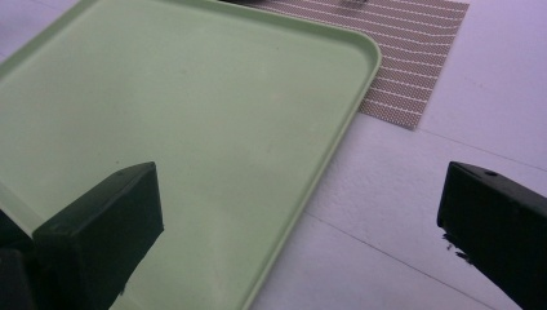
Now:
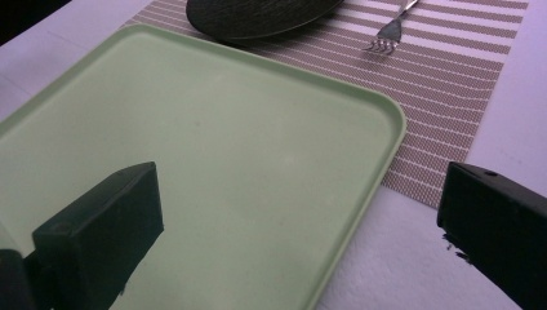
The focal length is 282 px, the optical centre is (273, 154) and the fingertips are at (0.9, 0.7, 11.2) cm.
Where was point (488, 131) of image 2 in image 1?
[455, 61]
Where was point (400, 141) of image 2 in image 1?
[374, 75]
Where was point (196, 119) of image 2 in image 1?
[182, 68]
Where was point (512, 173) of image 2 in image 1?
[475, 96]
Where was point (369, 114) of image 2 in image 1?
[348, 54]
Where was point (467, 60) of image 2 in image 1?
[437, 3]
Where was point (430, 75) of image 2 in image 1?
[403, 18]
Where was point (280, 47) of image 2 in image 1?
out of view
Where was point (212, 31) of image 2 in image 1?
out of view
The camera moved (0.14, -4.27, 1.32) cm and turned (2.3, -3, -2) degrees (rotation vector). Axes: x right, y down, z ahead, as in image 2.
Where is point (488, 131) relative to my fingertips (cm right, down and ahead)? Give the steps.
In image 1: (455, 61)
Lens distortion: small
With the camera's turn undone = (455, 61) rotated by (-2.3, 3, 2) degrees = (477, 77)
Shift in y = 77 - 131 = -54 px
Pixels from centre = 77 - 154 = -77 px
Depth = (focal length × move down - pixels from centre × move ahead) / shift = (282 × (-4.27) - (-77) × 1.32) / (-54) = (-1204.14 - (-101.64)) / (-54) = -1102.5 / (-54) = 20.4 cm
Right of the camera ≈ 15.8 cm
Down from the camera ≈ -1.7 cm
Offset = (right, down, depth) - fingertips = (15.8, -1.7, 20.4) - (0.9, 0.7, 11.2) = (14.9, -2.4, 9.2) cm
Between the fingers? no
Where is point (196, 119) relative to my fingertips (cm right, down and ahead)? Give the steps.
In image 1: (182, 68)
Lens distortion: small
With the camera's turn undone = (182, 68) rotated by (-2.3, 3, 2) degrees = (202, 79)
Shift in y = 79 - 119 = -40 px
Pixels from centre = 79 - 154 = -75 px
Depth = (focal length × move down - pixels from centre × move ahead) / shift = (282 × (-4.27) - (-75) × 1.32) / (-40) = (-1204.14 - (-99)) / (-40) = -1105.14 / (-40) = 27.6 cm
Right of the camera = (x - centre x) × depth / focal length = (196 - 273) × 27.6 / 282 = -7.5 cm
Down from the camera = (y - centre y) × depth / focal length = (119 - 154) × 27.6 / 282 = -3.4 cm
Offset = (right, down, depth) - fingertips = (-7.5, -3.4, 27.6) - (0.9, 0.7, 11.2) = (-8.4, -4.1, 16.4) cm
Between the fingers? no
